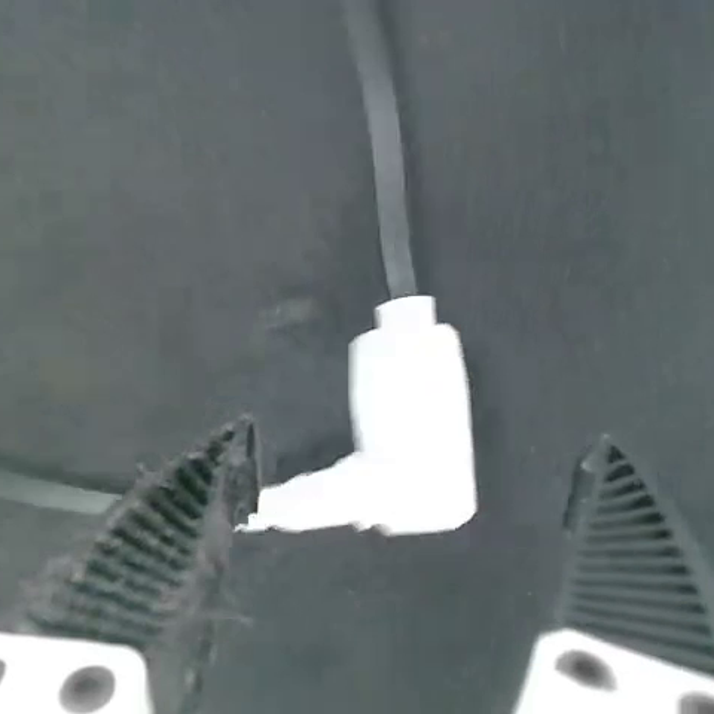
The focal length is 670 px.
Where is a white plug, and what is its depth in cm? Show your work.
Position in the image: (408, 482)
Edges: (359, 335), (359, 528)
Span in pixels = 528 - 335 = 193 px
True span: about 5.2 cm
Depth = focal length * true span / span in pixels = 670 * 5.2 / 193 = 18.1 cm
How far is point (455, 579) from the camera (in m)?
0.19
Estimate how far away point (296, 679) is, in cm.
18.6
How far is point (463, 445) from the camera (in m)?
0.18
